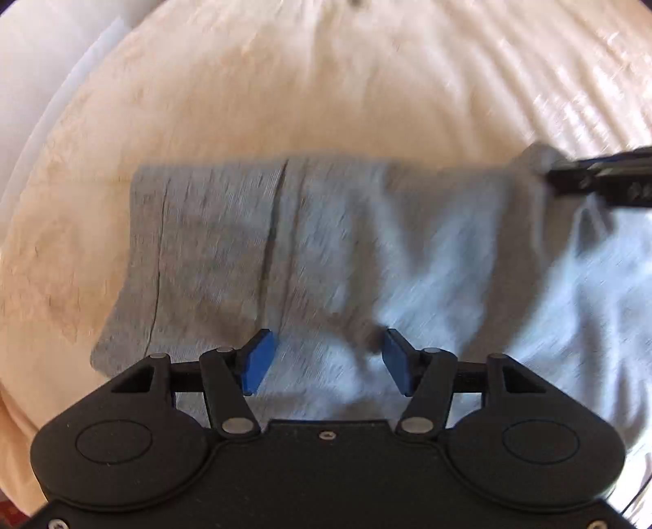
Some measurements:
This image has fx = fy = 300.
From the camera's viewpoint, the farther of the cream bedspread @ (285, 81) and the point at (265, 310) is the cream bedspread @ (285, 81).
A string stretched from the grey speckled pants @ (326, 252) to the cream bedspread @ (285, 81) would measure 146 millimeters.
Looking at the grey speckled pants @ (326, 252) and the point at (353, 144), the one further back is the point at (353, 144).
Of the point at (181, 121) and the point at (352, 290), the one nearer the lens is the point at (352, 290).
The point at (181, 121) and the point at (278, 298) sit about 168 millimeters from each other.
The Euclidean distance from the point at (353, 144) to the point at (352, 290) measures 95 millimeters.
